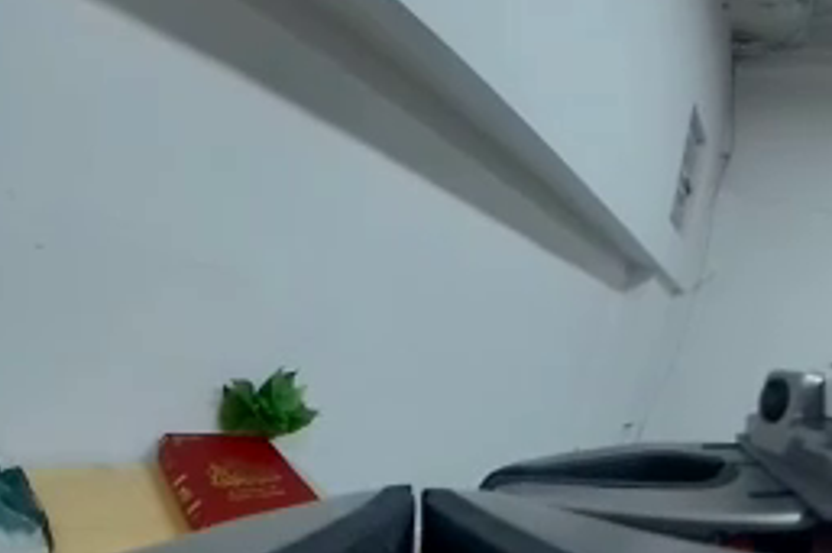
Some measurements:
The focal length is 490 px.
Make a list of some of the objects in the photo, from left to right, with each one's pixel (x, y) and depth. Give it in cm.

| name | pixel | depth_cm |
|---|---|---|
| red book | [215, 480] | 60.3 |
| green potted plant | [276, 409] | 78.2 |

